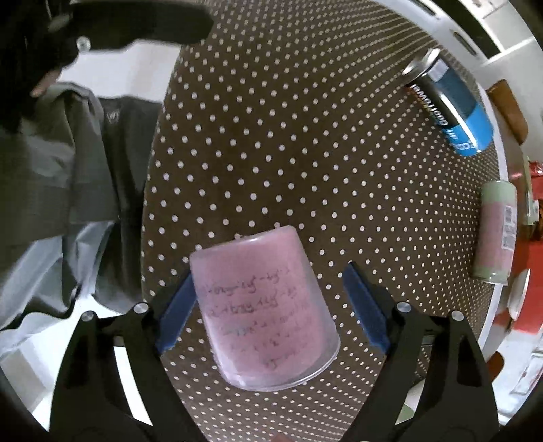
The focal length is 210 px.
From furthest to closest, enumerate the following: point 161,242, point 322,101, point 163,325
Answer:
1. point 322,101
2. point 161,242
3. point 163,325

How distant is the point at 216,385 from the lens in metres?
0.12

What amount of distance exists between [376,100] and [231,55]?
0.420 feet

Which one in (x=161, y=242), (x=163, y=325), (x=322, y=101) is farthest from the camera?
(x=322, y=101)

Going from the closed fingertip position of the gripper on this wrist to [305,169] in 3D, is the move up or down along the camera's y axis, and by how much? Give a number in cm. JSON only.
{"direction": "up", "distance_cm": 6.3}

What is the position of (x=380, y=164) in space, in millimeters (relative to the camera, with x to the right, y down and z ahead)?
(85, -36, 147)

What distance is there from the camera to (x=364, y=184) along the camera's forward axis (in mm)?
142

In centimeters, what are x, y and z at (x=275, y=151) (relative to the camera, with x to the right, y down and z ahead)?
(0.2, -3.8, 13.2)

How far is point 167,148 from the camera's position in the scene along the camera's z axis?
11.9cm

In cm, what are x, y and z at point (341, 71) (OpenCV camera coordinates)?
(6.0, -12.1, 14.6)

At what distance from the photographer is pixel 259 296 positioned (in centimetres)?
7.8

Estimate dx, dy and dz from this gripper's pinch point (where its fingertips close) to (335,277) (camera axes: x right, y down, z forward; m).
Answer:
(0.043, 0.011, 0.007)

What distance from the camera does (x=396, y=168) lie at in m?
0.15

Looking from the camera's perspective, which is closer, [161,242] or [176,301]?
[176,301]

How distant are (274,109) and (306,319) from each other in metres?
0.13

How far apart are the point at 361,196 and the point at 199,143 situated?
4.61 inches

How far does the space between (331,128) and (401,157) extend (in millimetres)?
70

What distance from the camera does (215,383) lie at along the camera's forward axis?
4.57 inches

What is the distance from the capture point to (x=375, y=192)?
0.14 meters

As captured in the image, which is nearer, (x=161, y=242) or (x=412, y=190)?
(x=161, y=242)

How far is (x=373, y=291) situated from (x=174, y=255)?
11.2 centimetres

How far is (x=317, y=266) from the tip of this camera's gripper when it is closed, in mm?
29

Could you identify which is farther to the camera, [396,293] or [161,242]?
[396,293]

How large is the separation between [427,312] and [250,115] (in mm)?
249

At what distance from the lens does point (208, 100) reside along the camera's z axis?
124 millimetres

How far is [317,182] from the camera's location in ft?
0.45

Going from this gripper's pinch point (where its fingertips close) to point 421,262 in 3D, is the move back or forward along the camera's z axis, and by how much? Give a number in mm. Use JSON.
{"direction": "forward", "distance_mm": 25}
